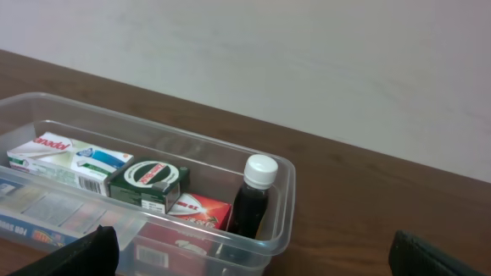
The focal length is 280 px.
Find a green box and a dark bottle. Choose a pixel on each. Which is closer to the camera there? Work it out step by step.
Green box: pixel (149, 184), depth: about 27.7 cm
Dark bottle: pixel (260, 168), depth: about 24.7 cm
Depths: 24.7 < 27.7
Closer: dark bottle
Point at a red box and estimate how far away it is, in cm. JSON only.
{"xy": [198, 209], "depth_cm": 29.1}
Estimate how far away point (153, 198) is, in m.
0.270
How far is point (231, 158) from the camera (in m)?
0.311
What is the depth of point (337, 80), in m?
0.560
